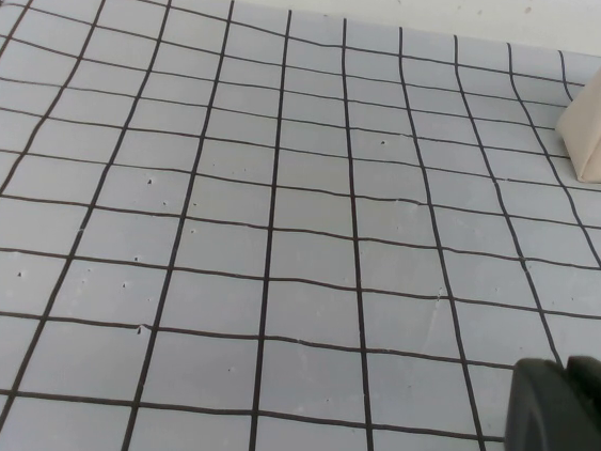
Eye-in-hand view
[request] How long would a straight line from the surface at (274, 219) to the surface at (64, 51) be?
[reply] 10.3in
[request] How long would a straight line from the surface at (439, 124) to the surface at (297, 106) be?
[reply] 4.9in
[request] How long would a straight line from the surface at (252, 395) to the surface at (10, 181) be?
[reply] 8.8in
